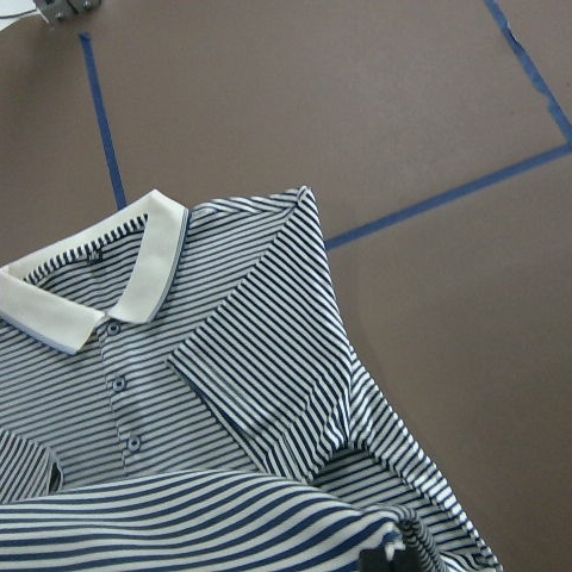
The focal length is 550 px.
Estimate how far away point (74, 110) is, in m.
0.575
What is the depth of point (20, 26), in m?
0.628
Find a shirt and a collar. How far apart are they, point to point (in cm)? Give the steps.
Shirt: at (169, 340), depth: about 43.2 cm
Collar: at (61, 322), depth: about 45.5 cm
Offset in the image plane: about 9.7 cm
Depth offset = 45.5 - 43.2 = 2.3 cm
Total distance = sqrt(offset in the image plane^2 + depth offset^2) = sqrt(9.7^2 + 2.3^2) = 10.0 cm
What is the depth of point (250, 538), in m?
0.238
